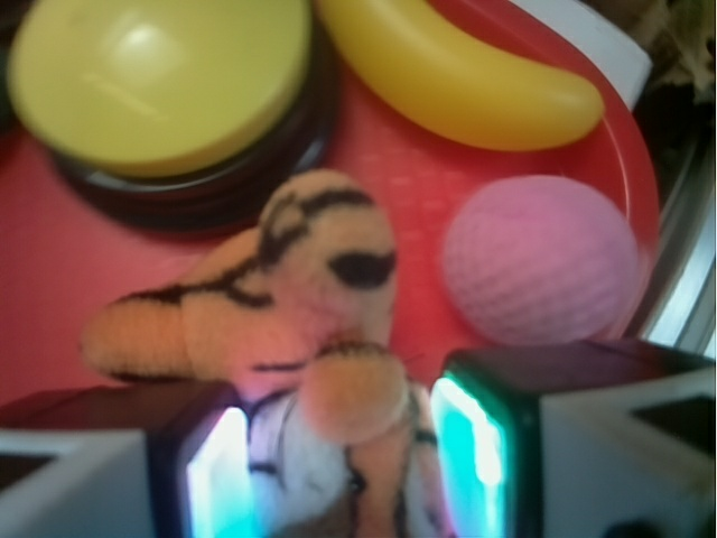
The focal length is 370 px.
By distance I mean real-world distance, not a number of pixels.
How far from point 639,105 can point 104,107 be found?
165mm

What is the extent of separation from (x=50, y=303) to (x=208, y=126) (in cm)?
7.6

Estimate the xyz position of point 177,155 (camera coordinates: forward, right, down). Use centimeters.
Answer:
(8.2, -3.7, -2.7)

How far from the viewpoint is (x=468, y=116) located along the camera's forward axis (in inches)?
3.76

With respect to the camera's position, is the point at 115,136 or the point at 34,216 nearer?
the point at 115,136

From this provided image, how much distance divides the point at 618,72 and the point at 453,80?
8.0 centimetres

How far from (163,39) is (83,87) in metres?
0.022

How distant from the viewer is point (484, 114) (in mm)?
94

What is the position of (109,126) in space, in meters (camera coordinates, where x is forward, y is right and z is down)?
(0.080, -0.053, -0.034)

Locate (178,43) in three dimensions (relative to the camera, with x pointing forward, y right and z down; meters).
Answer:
(0.082, -0.038, -0.054)

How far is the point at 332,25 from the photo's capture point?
103mm

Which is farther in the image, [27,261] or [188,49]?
[27,261]

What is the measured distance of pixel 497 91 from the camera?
0.301 feet

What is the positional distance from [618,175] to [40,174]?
17.3 centimetres

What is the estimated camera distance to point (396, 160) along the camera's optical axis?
115 millimetres

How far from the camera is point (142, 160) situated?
0.267ft

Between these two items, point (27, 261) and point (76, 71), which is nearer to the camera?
point (76, 71)

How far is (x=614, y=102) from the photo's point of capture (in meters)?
0.096

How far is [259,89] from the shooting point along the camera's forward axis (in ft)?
0.273

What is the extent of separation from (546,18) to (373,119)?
0.257 feet

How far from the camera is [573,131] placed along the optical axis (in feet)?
0.306
